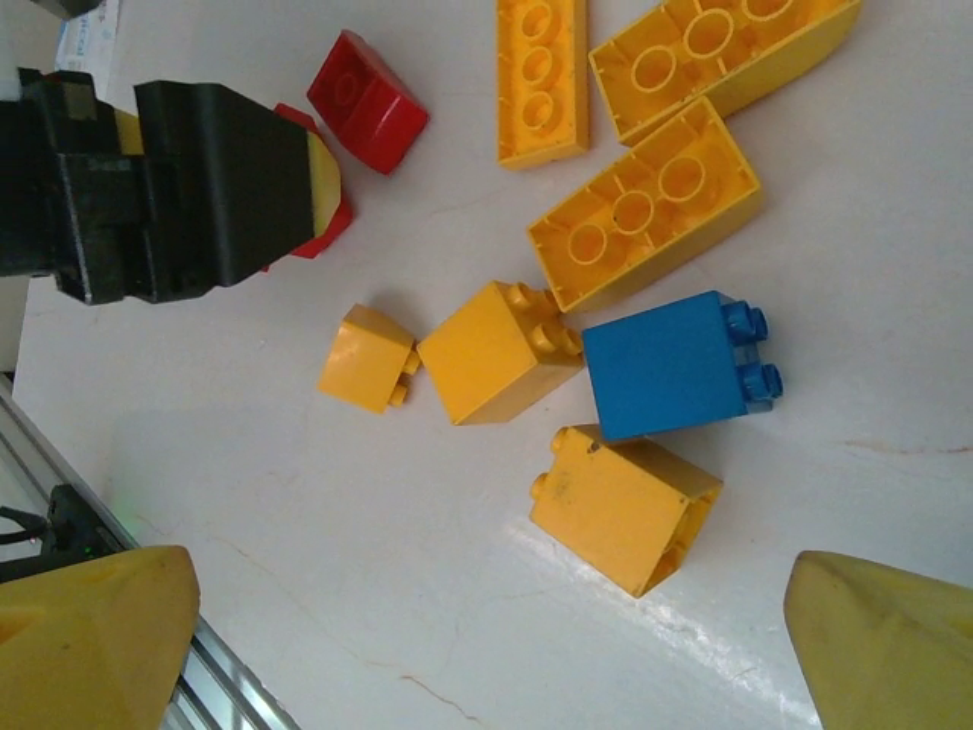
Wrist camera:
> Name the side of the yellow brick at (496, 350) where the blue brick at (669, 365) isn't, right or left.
Left
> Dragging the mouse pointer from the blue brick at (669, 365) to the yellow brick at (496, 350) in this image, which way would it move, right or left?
Left
